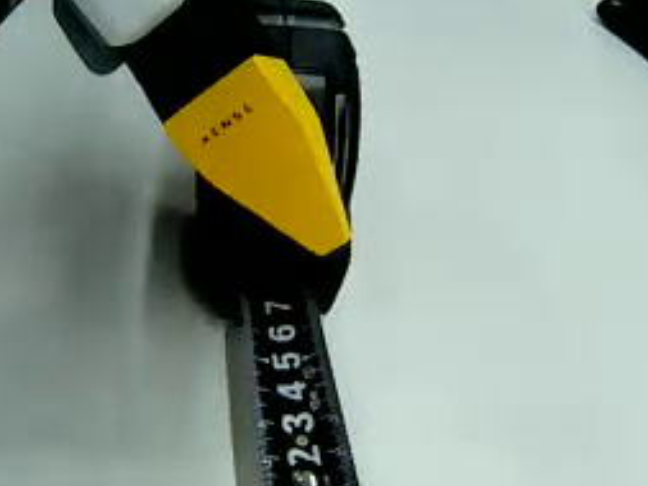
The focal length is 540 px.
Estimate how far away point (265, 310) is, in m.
0.161
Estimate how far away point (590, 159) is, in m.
0.271
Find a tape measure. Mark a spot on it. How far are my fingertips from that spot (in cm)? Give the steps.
Where the fingertips would meet: at (336, 483), depth ≈ 12.5 cm
Tape measure: at (306, 466), depth ≈ 12.1 cm
Forward = object depth − fingertip depth = 12.1 − 12.5 = -0.4 cm
Right of the fingertips ≈ -0.7 cm
Down from the fingertips ≈ -0.7 cm
Straight-line distance = √(forward² + right² + down²) = √((-0.4)² + (-0.7)² + (-0.7)²) = 1.1 cm
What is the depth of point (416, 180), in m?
0.243
